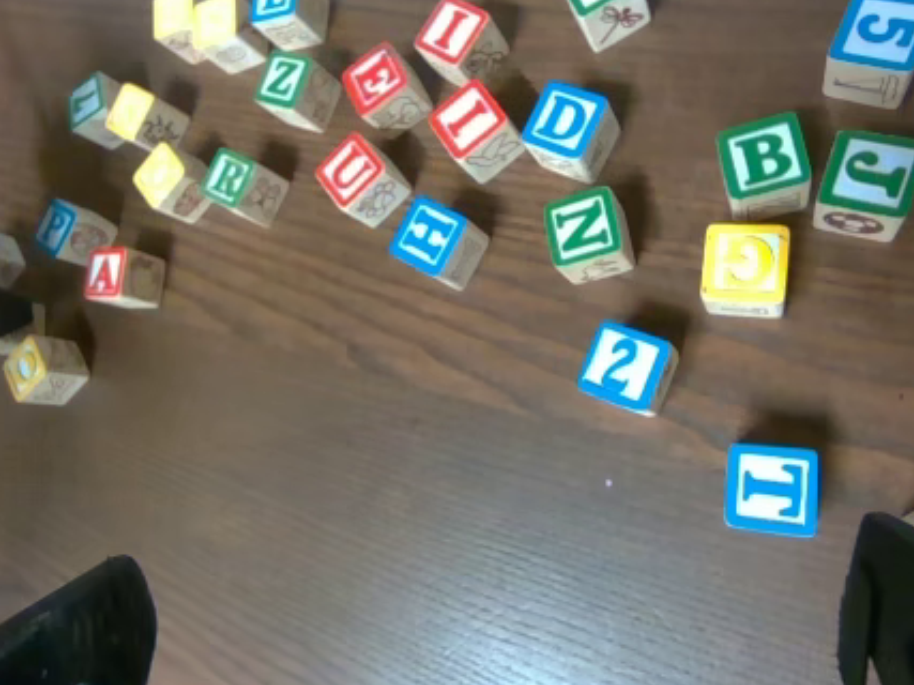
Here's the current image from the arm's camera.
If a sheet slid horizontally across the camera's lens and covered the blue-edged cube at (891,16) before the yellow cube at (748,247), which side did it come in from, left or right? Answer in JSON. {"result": "right"}
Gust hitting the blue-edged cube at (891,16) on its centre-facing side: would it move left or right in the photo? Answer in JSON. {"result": "right"}
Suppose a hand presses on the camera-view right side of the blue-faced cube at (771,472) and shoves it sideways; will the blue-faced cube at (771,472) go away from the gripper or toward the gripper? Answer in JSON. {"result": "toward the gripper"}
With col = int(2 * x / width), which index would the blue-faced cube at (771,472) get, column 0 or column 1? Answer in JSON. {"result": "column 1"}
